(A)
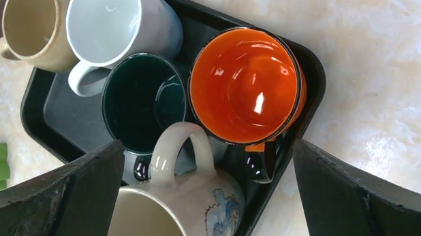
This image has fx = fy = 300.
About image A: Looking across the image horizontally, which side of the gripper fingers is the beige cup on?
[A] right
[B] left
B
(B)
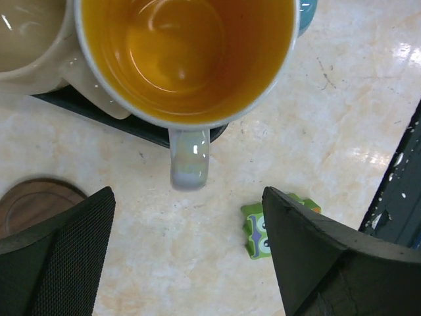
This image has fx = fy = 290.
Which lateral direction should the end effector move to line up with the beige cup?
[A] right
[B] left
B
